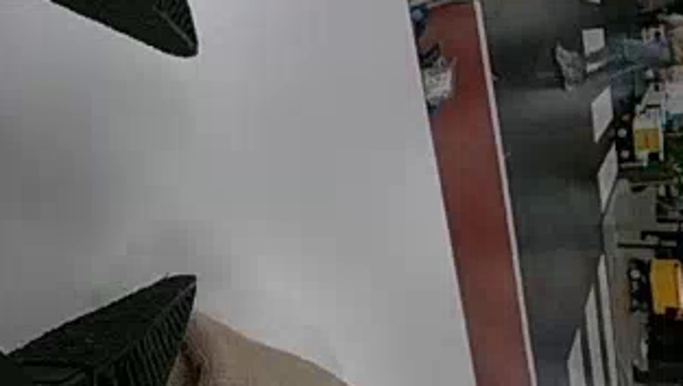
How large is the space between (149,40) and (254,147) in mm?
106

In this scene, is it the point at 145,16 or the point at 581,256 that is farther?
the point at 581,256

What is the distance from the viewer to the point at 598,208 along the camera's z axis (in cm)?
555.6

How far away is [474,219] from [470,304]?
0.468m

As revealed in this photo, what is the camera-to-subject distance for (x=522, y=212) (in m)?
3.265

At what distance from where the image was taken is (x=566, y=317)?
4.035m

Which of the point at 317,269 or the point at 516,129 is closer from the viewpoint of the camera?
the point at 317,269

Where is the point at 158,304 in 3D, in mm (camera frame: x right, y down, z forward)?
(-64, 39, 174)

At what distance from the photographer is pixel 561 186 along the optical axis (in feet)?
13.681

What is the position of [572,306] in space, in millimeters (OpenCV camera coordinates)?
(2133, 1045, 4238)

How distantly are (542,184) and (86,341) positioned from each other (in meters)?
3.919

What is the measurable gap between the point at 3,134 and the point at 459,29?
8.769 feet

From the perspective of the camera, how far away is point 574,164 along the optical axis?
4.646 m

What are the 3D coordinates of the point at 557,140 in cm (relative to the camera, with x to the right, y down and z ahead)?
(197.0, -47.7, 413.1)

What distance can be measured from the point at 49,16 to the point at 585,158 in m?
5.729

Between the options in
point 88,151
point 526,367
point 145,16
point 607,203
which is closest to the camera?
point 145,16

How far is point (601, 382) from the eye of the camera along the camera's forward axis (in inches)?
195.06

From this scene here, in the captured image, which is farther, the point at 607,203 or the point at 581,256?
the point at 607,203

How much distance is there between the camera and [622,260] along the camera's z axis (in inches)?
247.14

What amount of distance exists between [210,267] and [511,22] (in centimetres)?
357.2

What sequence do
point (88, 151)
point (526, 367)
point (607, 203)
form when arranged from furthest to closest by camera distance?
point (607, 203), point (526, 367), point (88, 151)

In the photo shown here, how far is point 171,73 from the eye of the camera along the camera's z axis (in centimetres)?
23.6

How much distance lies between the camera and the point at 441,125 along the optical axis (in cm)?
237.5
